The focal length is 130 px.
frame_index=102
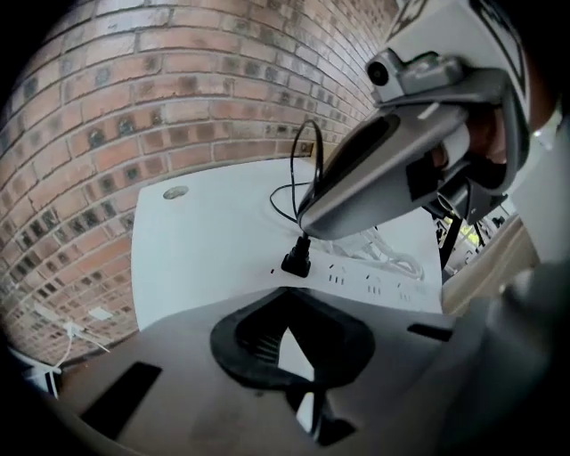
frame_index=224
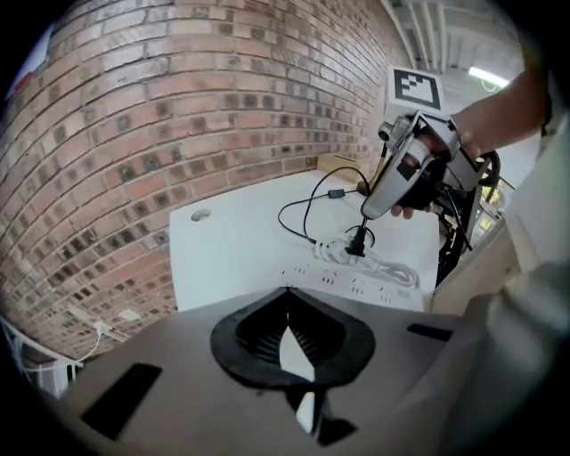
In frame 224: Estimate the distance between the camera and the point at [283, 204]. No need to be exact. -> 39 cm.
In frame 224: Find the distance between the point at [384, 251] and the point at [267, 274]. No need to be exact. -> 25 cm.
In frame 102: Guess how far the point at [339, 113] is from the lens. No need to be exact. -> 56 cm.
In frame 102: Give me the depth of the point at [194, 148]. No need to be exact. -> 29 cm.
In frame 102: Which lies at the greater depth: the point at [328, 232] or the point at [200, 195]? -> The point at [200, 195].
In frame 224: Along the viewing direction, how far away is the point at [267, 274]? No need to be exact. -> 21 cm.
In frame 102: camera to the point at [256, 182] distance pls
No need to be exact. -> 32 cm.
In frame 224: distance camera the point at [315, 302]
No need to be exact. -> 8 cm.
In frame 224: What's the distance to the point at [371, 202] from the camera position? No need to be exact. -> 14 cm.
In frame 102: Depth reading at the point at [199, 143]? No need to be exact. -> 29 cm.
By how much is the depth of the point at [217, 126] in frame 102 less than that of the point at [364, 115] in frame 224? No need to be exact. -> 40 cm.
